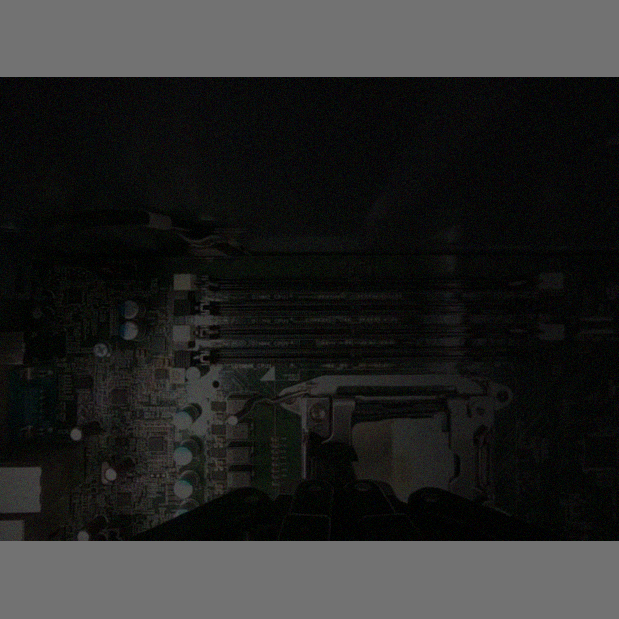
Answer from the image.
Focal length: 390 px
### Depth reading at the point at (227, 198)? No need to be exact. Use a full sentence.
In camera coordinates, the point at (227, 198) has a depth of 11 centimetres.

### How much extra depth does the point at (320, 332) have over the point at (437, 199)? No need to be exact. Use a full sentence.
The point at (320, 332) is more remote from the camera than the point at (437, 199) by 7 centimetres.

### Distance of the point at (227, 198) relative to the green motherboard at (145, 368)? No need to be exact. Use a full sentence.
The direct distance between the green motherboard at (145, 368) and the point at (227, 198) works out to 10 centimetres.

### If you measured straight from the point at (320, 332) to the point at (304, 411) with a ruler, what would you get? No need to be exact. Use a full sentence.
As the crow flies, the point at (320, 332) to the point at (304, 411) is 3 centimetres.

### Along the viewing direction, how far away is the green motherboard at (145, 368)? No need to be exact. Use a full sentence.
The green motherboard at (145, 368) has a depth from the camera of 17 centimetres.

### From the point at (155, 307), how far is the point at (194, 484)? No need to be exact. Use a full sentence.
The point at (194, 484) lies at a distance from the point at (155, 307) of about 8 centimetres.

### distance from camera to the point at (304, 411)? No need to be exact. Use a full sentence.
The point at (304, 411) has a depth from the camera of 17 centimetres.

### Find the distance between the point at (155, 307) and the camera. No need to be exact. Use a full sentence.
Seen from the camera, the point at (155, 307) lies at a depth of 17 centimetres.

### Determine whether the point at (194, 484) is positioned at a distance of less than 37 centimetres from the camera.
Yes.

